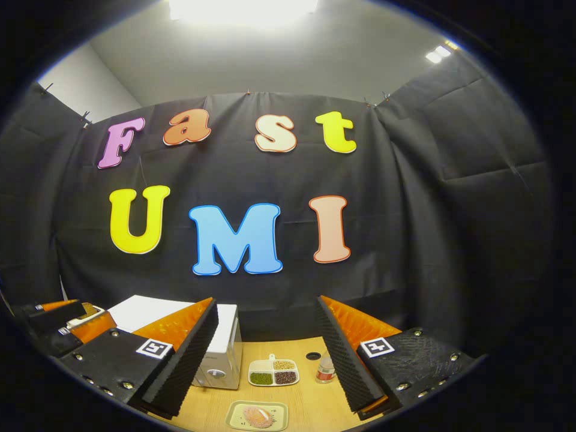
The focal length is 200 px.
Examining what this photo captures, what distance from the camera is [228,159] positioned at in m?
0.703

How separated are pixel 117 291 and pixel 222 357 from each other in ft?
2.118

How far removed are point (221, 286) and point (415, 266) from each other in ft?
2.589

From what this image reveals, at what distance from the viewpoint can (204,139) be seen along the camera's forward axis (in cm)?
69.7

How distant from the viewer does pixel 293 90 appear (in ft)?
5.602

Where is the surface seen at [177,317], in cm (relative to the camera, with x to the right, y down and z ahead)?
(-7.3, 7.9, 9.7)

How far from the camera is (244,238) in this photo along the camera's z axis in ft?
2.185

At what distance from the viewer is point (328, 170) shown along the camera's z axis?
77.0cm

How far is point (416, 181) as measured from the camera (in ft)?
2.283

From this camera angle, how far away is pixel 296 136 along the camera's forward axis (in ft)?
2.554

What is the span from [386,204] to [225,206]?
26.27 inches

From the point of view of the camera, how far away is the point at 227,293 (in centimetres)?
62.2

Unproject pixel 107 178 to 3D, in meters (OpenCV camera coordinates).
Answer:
(-0.819, -0.208, 0.566)

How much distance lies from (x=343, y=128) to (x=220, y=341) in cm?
105.8

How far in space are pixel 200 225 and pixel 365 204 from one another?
2.166 ft

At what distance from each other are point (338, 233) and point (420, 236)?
14.48 inches

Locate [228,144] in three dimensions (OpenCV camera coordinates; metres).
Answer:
(-0.240, -0.340, 0.714)

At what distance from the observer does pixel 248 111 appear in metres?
0.769
